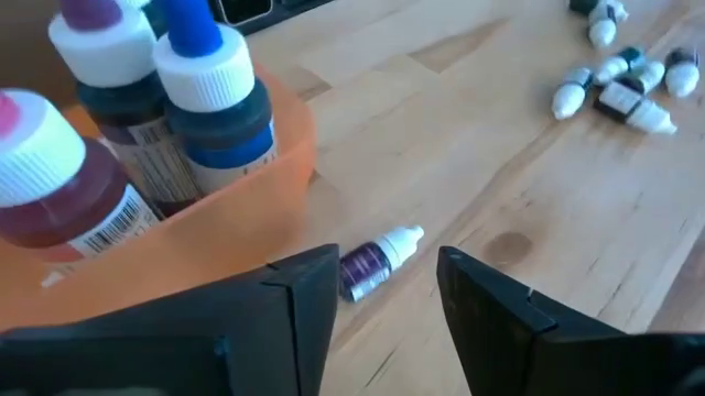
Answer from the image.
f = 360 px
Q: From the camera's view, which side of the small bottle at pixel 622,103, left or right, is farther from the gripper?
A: Right
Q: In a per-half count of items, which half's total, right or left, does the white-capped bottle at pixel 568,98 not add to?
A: Left
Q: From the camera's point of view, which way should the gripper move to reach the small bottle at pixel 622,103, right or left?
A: Right
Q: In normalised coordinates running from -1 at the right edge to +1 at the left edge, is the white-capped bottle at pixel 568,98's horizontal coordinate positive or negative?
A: Negative
